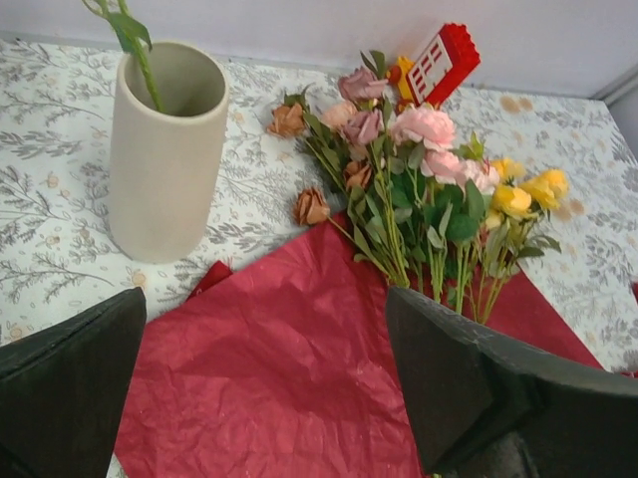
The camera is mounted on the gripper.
To group a napkin with the smooth cream tapered vase, which side of the photo, left or right, should it be placed on?
Left.
Which way should the smooth cream tapered vase slide to reach the farther side edge of the photo, left or right?
Right.
